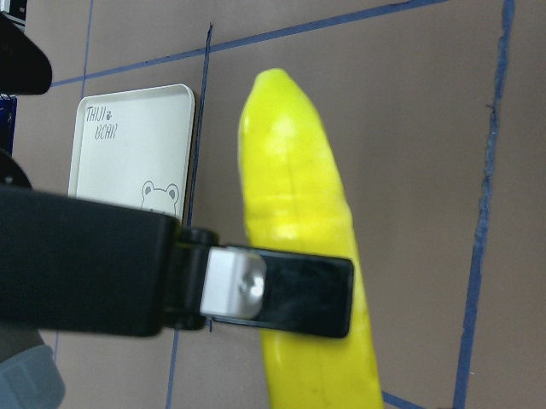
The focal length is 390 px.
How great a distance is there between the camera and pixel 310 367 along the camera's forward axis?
0.12 metres

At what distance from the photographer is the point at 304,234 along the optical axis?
0.13 meters

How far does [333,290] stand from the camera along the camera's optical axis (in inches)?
4.52

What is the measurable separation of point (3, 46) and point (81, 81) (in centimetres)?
76.2

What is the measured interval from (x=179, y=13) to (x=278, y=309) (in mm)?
653

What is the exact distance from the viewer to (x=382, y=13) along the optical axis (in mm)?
419

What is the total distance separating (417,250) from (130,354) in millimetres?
528

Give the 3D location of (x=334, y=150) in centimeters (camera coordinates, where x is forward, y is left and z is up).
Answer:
(44.7, -6.9, 6.0)

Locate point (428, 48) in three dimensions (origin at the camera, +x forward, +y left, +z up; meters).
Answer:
(0.386, -0.151, 0.151)

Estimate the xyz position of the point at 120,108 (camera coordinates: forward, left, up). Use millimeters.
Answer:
(743, 289, 178)

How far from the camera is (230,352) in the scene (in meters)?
0.53

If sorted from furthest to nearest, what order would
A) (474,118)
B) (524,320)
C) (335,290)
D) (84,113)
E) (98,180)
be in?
(84,113)
(98,180)
(474,118)
(524,320)
(335,290)

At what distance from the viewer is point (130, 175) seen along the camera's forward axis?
705 mm

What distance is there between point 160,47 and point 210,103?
0.18 meters

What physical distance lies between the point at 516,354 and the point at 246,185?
0.31 meters

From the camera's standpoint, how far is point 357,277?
0.12 m

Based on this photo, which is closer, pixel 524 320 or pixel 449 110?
pixel 524 320

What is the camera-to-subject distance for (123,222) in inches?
3.83

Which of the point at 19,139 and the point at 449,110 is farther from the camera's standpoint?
the point at 19,139

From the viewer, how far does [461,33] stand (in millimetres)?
367

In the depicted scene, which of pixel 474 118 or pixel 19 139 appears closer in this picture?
pixel 474 118

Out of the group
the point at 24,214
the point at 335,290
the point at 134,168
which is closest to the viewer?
the point at 24,214

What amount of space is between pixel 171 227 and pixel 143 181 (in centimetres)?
61.2
